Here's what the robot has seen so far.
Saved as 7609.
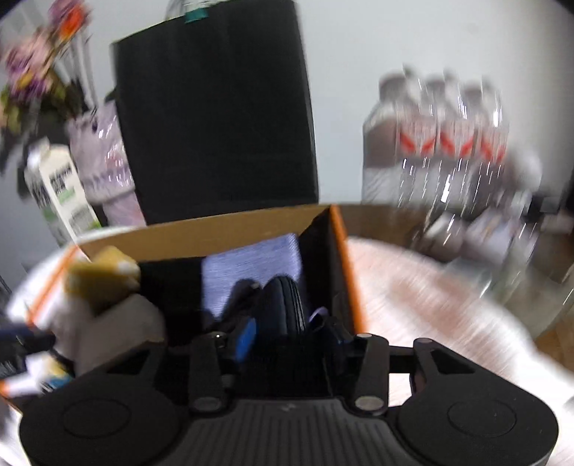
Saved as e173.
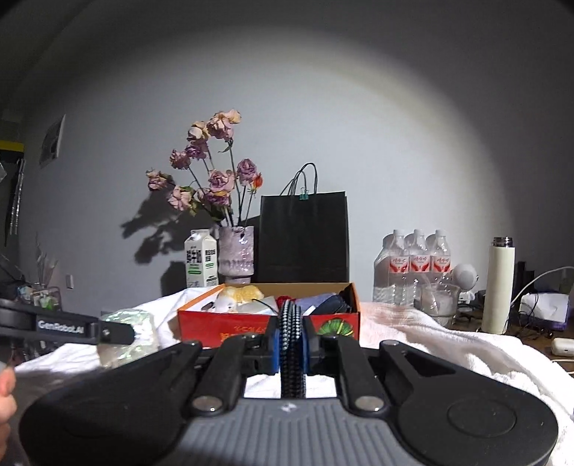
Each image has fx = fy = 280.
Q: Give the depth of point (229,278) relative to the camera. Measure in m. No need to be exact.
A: 0.81 m
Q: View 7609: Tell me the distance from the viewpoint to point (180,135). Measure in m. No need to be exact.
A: 0.32 m
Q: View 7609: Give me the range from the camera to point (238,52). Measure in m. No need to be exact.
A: 0.25 m
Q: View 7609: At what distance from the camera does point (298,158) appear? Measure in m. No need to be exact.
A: 0.31 m
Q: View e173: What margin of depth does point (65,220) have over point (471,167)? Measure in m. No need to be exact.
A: 0.62 m
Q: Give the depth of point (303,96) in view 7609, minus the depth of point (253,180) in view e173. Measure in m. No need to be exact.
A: -0.42 m
